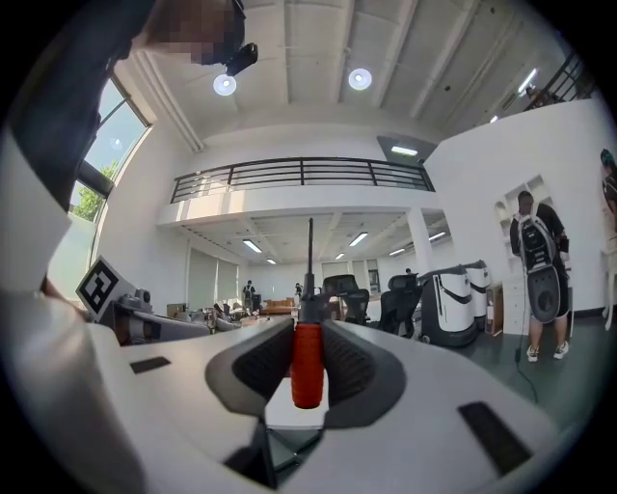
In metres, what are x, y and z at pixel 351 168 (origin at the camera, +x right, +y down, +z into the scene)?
(0.911, -1.753, 2.944)

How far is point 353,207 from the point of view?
2.56 metres

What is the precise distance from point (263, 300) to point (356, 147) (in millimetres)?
6875

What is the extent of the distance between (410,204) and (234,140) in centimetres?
465.2

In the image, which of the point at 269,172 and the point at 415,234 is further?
the point at 269,172

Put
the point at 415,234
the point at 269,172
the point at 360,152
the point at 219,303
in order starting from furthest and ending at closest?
the point at 219,303
the point at 360,152
the point at 269,172
the point at 415,234

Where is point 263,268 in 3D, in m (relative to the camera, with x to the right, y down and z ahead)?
(-2.221, 1.044, 6.601)

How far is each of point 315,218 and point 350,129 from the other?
2810mm

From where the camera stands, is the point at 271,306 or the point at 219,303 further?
the point at 271,306

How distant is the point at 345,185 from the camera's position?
2.56 meters

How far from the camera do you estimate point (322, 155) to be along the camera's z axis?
3113 millimetres

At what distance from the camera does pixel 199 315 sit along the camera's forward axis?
2.87m

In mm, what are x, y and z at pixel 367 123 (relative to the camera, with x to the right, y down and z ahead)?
(1627, -3499, 3232)

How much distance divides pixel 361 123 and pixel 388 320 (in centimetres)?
468.4

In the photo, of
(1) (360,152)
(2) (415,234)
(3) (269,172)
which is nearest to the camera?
(2) (415,234)

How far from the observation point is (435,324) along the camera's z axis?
4.939 ft

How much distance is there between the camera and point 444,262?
419.3 centimetres

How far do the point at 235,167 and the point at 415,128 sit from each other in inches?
222.89

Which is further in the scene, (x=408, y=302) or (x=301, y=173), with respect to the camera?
(x=301, y=173)

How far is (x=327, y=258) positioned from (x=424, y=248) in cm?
450.6

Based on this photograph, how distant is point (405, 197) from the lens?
8.470 ft

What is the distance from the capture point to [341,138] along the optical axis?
3326 millimetres

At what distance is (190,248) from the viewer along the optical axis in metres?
3.37
